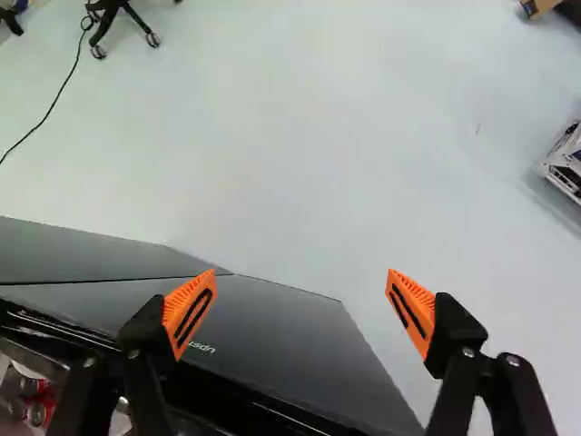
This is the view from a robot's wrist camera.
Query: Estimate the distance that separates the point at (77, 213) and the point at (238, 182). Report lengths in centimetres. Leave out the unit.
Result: 88.5
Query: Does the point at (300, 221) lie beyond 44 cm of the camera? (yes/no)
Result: yes
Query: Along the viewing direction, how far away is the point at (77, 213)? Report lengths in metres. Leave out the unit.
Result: 1.123
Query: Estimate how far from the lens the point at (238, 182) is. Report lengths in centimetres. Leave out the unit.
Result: 107.1
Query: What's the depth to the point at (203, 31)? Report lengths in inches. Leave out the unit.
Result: 50.1
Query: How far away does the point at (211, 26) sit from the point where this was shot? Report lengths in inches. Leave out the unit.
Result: 50.1
